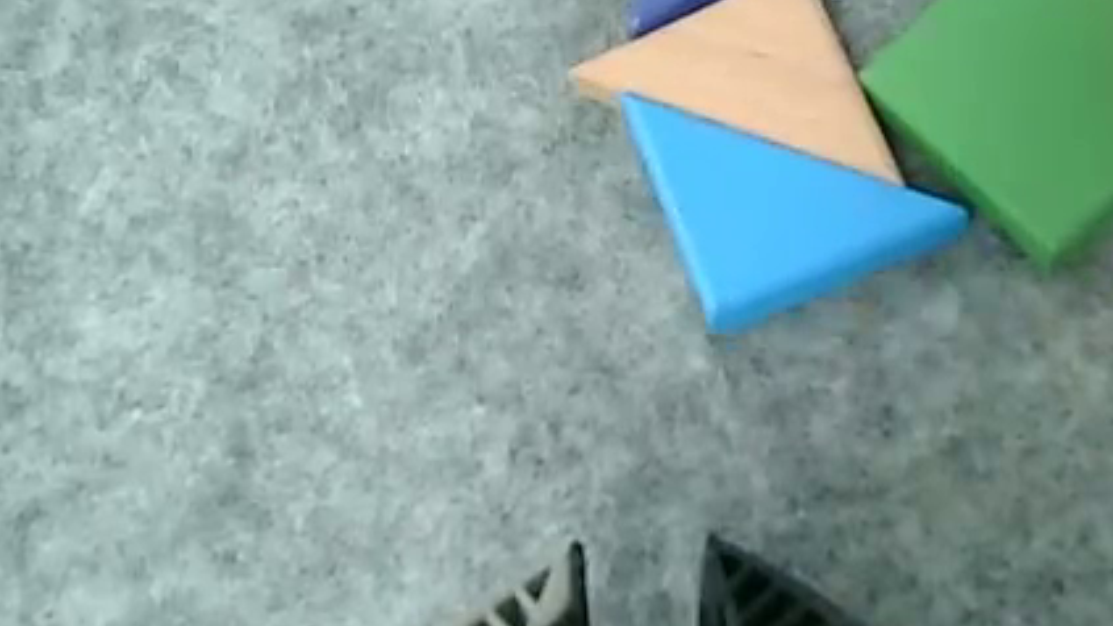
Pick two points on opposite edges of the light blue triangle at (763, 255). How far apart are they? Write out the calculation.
Physical size ≈ 2.3 cm
Endpoints: (738, 329), (798, 152)
Apparent size = √((798 - 738)² + (329 - 152)²) = 187 px
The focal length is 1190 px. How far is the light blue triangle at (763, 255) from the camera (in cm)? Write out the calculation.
Depth = focal length · physical size / apparent size = 1190 · 2.3 / 187 = 14.6 cm
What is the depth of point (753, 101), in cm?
15.2
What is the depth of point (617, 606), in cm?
15.1
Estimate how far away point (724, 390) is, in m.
0.153
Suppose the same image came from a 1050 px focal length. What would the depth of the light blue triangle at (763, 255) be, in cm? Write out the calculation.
Depth = focal length · physical size / apparent size = 1050 · 2.3 / 187 = 12.9 cm
